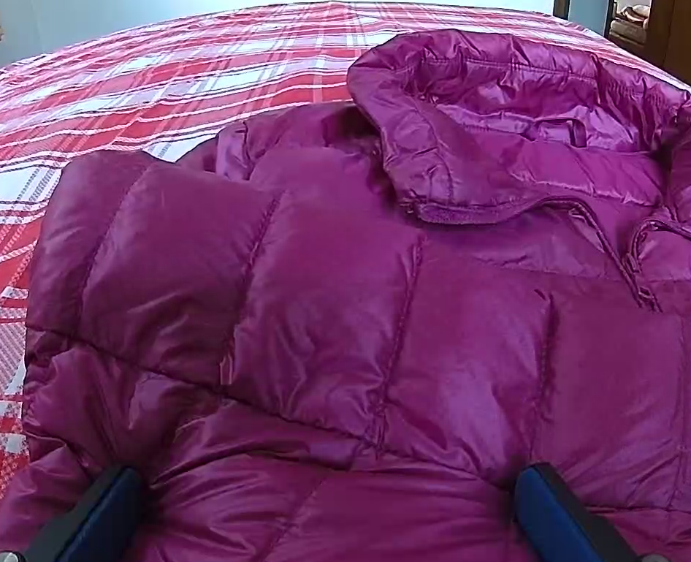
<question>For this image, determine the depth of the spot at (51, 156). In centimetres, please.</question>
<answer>Around 29.2 centimetres.</answer>
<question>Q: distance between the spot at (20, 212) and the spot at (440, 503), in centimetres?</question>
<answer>Around 28.8 centimetres.</answer>
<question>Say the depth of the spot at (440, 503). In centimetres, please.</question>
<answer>Around 9.1 centimetres.</answer>
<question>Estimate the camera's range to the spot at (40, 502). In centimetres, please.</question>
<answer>Around 7.8 centimetres.</answer>
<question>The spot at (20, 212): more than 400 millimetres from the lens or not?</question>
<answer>No.</answer>
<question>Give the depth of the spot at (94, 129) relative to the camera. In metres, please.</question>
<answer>Around 0.325 metres.</answer>
